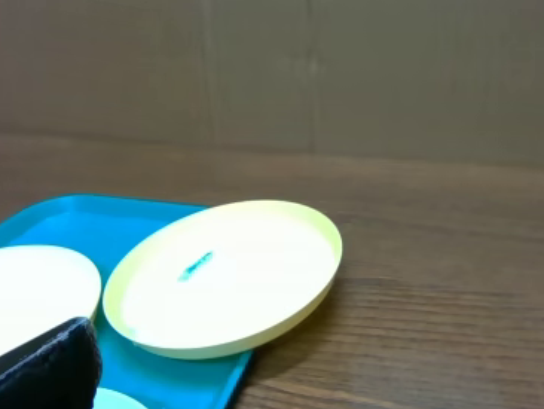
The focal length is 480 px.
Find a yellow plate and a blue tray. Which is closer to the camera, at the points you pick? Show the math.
Yellow plate: at (223, 278), depth: about 39.8 cm
Blue tray: at (95, 223), depth: about 49.4 cm
Compare the depths: 39.8 < 49.4
Closer to the camera: yellow plate
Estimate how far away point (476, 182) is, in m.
0.566
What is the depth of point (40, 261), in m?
0.410
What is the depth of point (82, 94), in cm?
71.8
